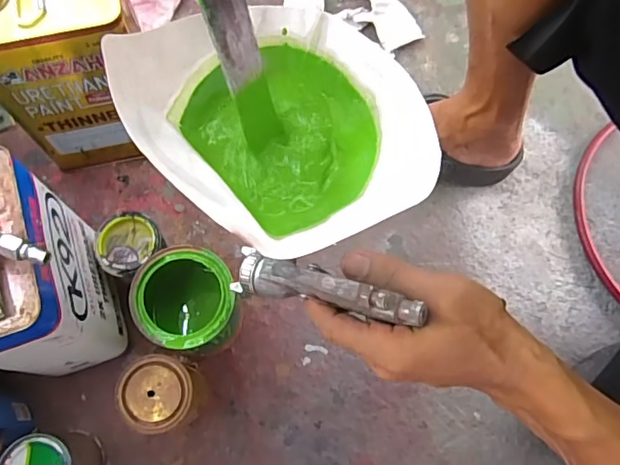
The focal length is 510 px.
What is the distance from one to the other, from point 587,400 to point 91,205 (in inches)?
23.83

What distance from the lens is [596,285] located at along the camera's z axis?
0.67 meters

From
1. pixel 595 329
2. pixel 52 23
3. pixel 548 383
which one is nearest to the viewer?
pixel 548 383

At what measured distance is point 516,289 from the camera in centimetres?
66.4

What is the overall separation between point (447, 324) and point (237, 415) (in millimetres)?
366

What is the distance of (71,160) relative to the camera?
2.178 feet

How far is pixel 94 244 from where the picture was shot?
56.2 centimetres

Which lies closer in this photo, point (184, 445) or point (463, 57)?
point (184, 445)

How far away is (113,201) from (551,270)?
582 millimetres

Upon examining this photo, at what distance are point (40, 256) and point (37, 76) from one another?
0.782ft

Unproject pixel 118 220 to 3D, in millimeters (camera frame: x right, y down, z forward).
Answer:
(-219, -12, 565)

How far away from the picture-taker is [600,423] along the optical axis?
30.8 centimetres

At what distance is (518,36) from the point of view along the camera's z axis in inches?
17.84

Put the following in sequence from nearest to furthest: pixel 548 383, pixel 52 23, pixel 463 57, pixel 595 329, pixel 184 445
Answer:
pixel 548 383 → pixel 52 23 → pixel 184 445 → pixel 595 329 → pixel 463 57

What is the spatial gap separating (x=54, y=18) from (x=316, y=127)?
0.36 metres

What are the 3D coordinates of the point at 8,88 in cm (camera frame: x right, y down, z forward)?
(-31.8, -15.0, 52.0)

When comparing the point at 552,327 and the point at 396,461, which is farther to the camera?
the point at 552,327

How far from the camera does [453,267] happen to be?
0.66 metres

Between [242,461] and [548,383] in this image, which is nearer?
[548,383]

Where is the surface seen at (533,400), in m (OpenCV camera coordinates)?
(0.137, 0.105, 0.320)

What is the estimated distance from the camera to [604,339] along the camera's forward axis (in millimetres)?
647

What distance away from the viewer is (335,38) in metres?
0.24

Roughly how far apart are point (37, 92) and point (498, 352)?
0.51 metres
